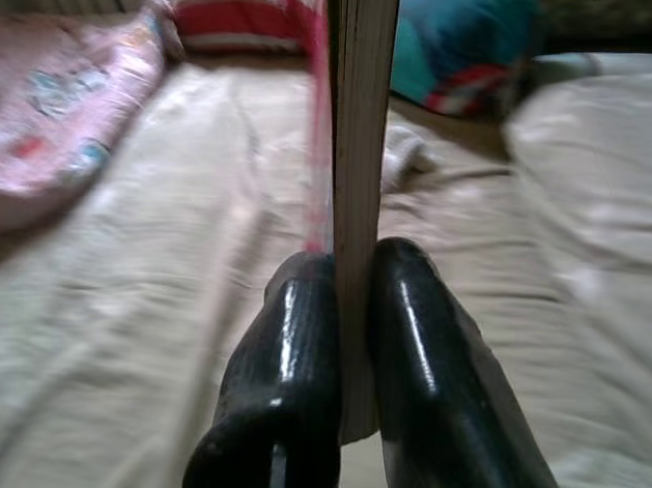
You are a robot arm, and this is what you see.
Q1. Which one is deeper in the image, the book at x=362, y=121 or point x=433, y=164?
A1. Point x=433, y=164.

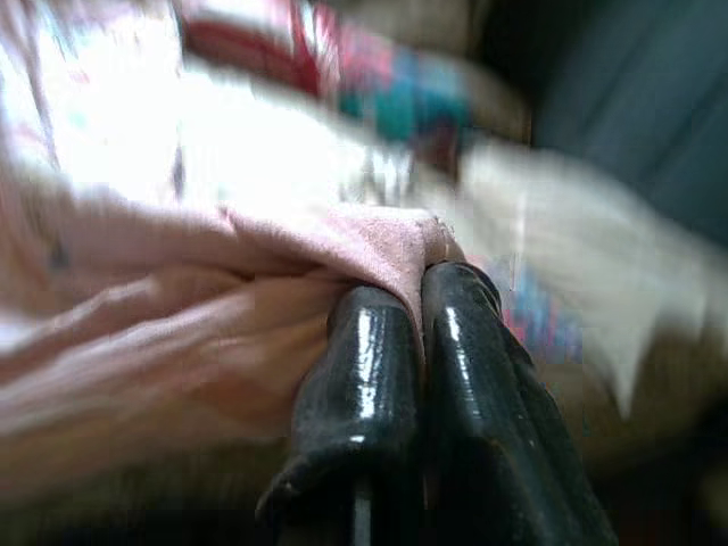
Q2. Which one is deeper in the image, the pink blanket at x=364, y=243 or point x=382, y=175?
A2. Point x=382, y=175.

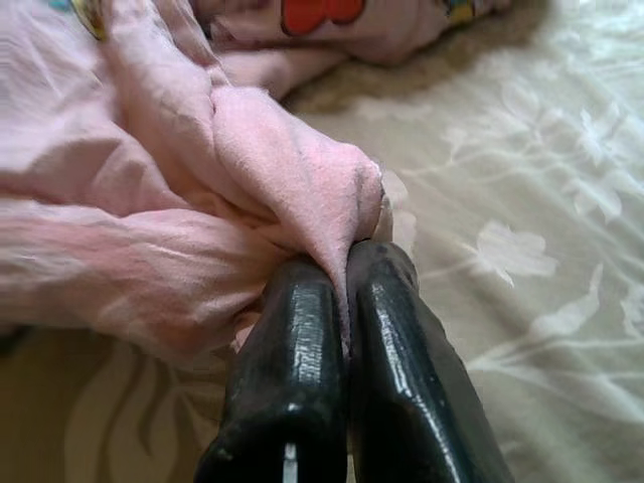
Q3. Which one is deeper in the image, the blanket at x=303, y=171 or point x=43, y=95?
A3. Point x=43, y=95.

